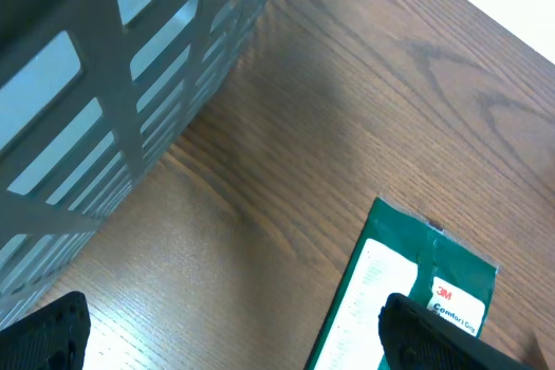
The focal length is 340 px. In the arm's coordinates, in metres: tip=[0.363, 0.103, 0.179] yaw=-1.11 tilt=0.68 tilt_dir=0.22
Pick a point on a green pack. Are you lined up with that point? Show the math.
Green pack: at (409, 260)
Going straight down, the gripper lands at: (185, 278)
Error right in the picture: about 0.197 m
Error up in the picture: about 0.015 m
Picture right, in the arm's axes = (cos(yaw), sin(yaw)) = (cos(-1.11), sin(-1.11)) = (0.445, -0.896)
Picture up, in the arm's axes = (-sin(yaw), cos(yaw)) = (0.896, 0.445)
Move = error right * picture right + error up * picture up = 0.197 * (0.445, -0.896) + 0.015 * (0.896, 0.445) = (0.101, -0.170) m
Target = tip + move = (0.363, 0.103) + (0.101, -0.170) = (0.464, -0.067) m
Distance to move = sqrt(0.101^2 + (-0.170)^2) = 0.198 m
Lined up (within 0.02 m)? 0.198 >= 0.02, so no
